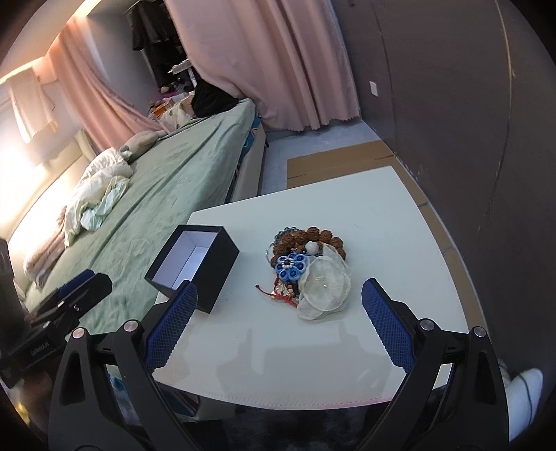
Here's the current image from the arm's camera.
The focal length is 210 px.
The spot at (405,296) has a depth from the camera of 8 inches.
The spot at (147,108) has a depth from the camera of 72 inches.
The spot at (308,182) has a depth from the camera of 47 inches.
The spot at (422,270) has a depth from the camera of 8 inches.
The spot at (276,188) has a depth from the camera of 50 inches.
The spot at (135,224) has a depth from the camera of 22 inches.
